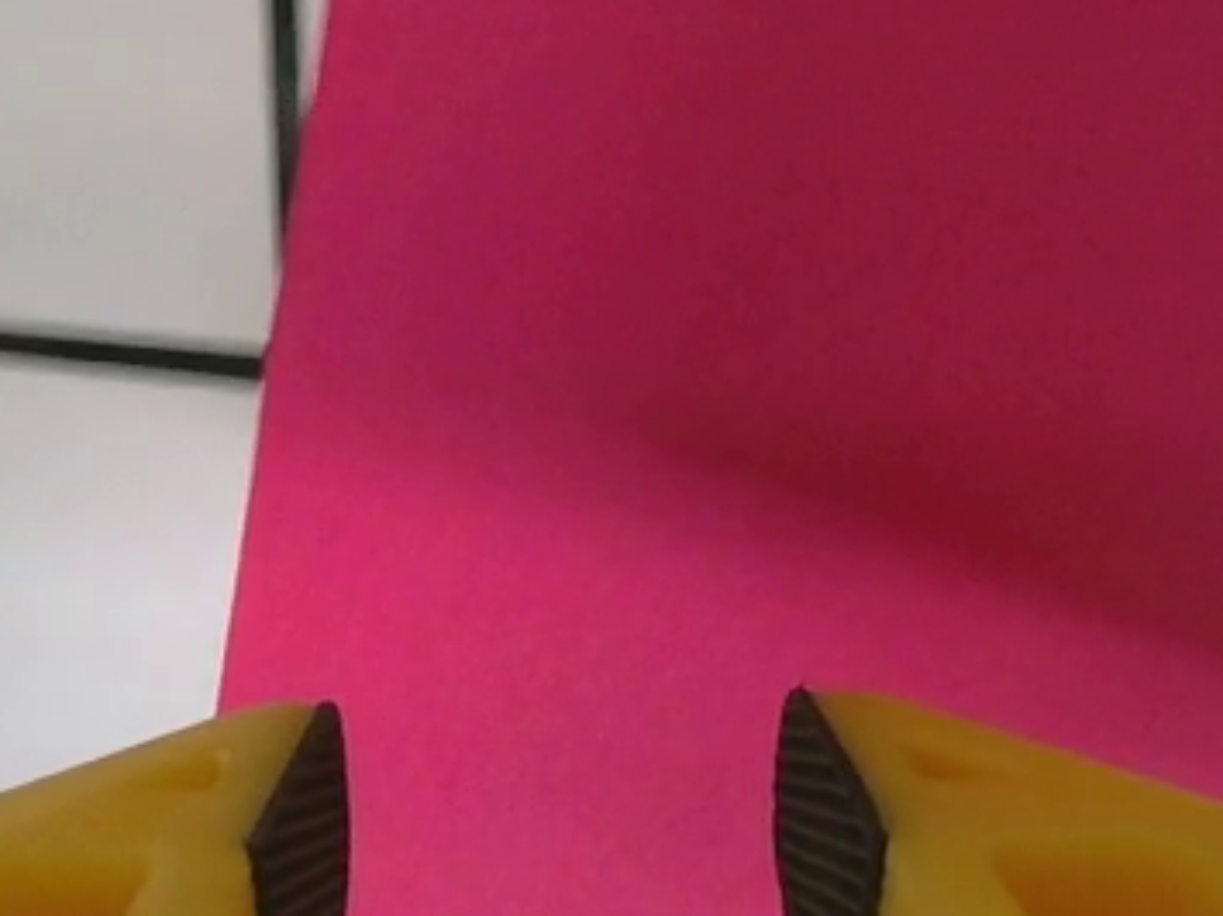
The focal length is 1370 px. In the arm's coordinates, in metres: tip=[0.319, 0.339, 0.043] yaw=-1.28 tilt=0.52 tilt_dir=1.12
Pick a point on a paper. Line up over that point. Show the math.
Paper: pixel (914, 80)
Going straight down, the gripper lands at: (697, 611)
Gap right in the picture ~ 0.019 m
Gap up in the picture ~ 0.046 m
Picture right, in the arm's axes = (cos(yaw), sin(yaw)) = (cos(-1.28), sin(-1.28)) = (0.287, -0.958)
Picture up, in the arm's axes = (-sin(yaw), cos(yaw)) = (0.958, 0.287)
Move = gap right * picture right + gap up * picture up = 0.019 * (0.287, -0.958) + 0.046 * (0.958, 0.287) = (0.050, -0.005) m
Goal = tip + move = (0.319, 0.339) + (0.050, -0.005) = (0.369, 0.334) m
Distance to move = sqrt(0.050**2 + (-0.005)**2) = 0.050 m
Already lined up (within 0.02 m)? 0.050 >= 0.02, so no
